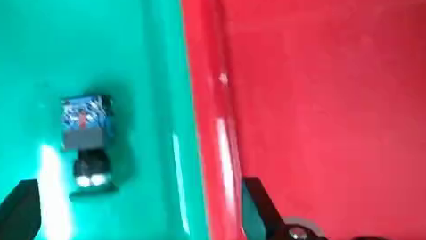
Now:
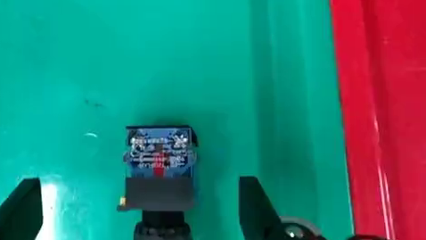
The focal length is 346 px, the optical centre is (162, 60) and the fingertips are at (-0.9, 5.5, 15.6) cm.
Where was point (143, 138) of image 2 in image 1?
[71, 106]
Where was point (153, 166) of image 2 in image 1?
[79, 123]
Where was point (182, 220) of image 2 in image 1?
[103, 152]
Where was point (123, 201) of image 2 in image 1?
[63, 146]
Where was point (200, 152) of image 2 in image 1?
[113, 108]
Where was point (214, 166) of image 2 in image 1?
[124, 115]
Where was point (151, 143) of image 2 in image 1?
[76, 108]
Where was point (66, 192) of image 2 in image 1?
[32, 146]
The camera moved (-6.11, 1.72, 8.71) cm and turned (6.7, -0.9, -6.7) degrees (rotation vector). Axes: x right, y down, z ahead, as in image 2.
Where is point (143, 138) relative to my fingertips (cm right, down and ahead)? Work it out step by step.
Same point in image 1: (71, 106)
Lens distortion: small
Corrected for the turn = (71, 106) rotated by (-6.7, 0.9, 6.7) degrees = (68, 137)
Parallax in x = 68 - 143 = -75 px
Pixels from centre = 68 - 162 = -94 px
Depth = (focal length * move right - pixels from centre * move ahead) / parallax = (346 * (-6.11) - (-94) * 8.71) / (-75) = (-2114.06 - (-818.74)) / (-75) = -1295.32 / (-75) = 17.3 cm
Right of the camera = (x - centre x) * depth / focal length = (143 - 162) * 17.3 / 346 = -0.9 cm
Down from the camera = (y - centre y) * depth / focal length = (138 - 60) * 17.3 / 346 = 3.9 cm
From the fingertips = (right, down, depth) - fingertips = (-0.9, 3.9, 17.3) - (-0.9, 5.5, 15.6) = (0.0, -1.6, 1.7) cm
Between the fingers? no
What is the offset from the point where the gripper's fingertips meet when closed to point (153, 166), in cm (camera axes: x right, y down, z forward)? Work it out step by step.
Same point in image 1: (79, 123)
Lens distortion: small
Corrected for the turn = (79, 123) rotated by (-6.7, 0.9, 6.7) degrees = (73, 155)
Parallax in x = 73 - 153 = -80 px
Pixels from centre = 73 - 162 = -89 px
Depth = (focal length * move right - pixels from centre * move ahead) / parallax = (346 * (-6.11) - (-89) * 8.71) / (-80) = (-2114.06 - (-775.19)) / (-80) = -1338.87 / (-80) = 16.7 cm
Right of the camera = (x - centre x) * depth / focal length = (153 - 162) * 16.7 / 346 = -0.4 cm
Down from the camera = (y - centre y) * depth / focal length = (166 - 60) * 16.7 / 346 = 5.1 cm
From the fingertips = (right, down, depth) - fingertips = (-0.4, 5.1, 16.7) - (-0.9, 5.5, 15.6) = (0.5, -0.4, 1.1) cm
Between the fingers? maybe
